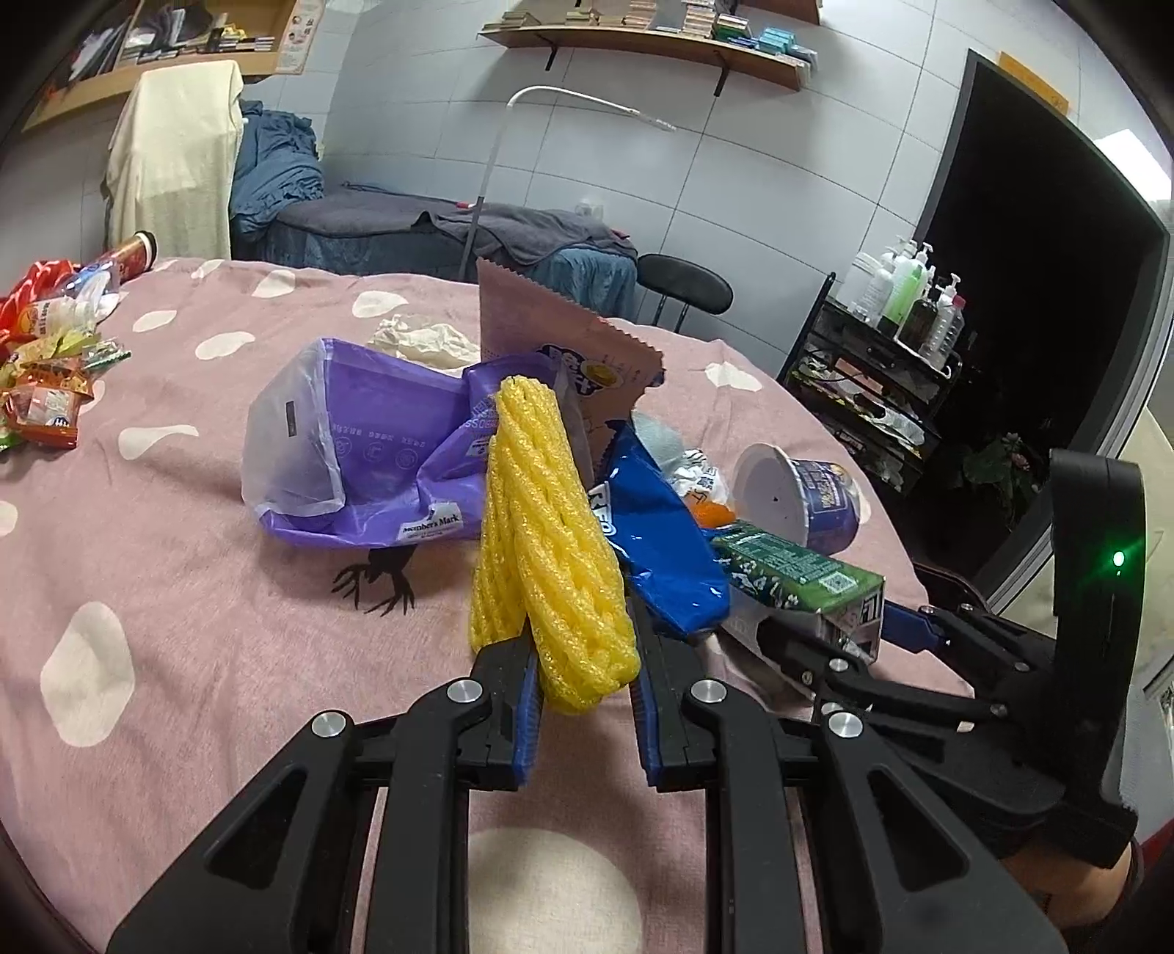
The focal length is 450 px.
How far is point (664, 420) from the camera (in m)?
0.36
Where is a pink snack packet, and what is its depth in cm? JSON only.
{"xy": [609, 365], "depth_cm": 18.8}
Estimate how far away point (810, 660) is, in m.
0.14
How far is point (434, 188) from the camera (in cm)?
162.7
